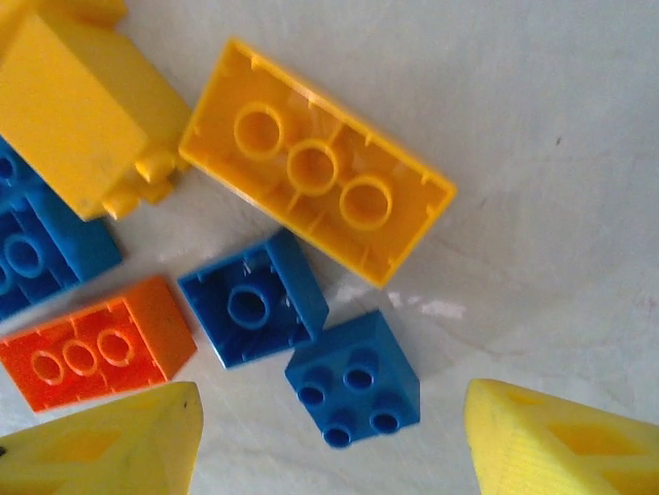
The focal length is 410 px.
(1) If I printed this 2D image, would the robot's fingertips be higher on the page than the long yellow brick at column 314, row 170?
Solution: no
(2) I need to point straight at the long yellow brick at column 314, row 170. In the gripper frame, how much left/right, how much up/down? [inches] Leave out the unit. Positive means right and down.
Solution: (-0.2, -1.7)
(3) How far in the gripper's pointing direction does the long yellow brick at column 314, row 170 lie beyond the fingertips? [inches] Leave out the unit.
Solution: 1.5
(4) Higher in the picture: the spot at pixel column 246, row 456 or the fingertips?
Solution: the fingertips
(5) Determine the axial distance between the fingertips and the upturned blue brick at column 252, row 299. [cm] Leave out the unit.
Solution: 3.8
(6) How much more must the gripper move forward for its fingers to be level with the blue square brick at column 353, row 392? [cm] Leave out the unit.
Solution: 2.2
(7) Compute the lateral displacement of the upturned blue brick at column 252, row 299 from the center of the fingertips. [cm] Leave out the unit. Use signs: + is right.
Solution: -2.4
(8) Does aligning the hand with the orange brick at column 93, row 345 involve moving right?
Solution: no
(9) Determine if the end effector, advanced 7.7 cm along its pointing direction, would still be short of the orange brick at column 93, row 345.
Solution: no
